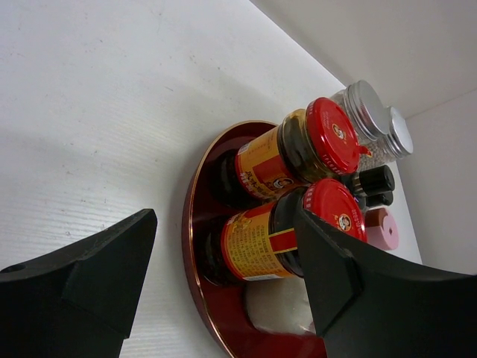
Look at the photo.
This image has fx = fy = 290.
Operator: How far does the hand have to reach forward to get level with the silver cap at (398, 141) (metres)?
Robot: 0.141 m
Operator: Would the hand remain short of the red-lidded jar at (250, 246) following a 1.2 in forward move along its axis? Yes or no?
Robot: No
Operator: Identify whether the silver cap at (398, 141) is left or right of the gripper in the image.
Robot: Right
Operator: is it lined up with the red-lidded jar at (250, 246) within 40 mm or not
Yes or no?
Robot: No
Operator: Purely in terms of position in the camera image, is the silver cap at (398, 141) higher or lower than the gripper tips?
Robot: Higher
